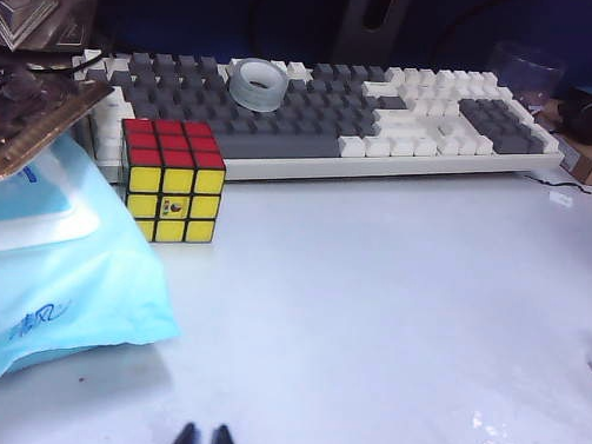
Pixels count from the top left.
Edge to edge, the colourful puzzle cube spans 2 inches.
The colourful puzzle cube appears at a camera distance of 12 inches.
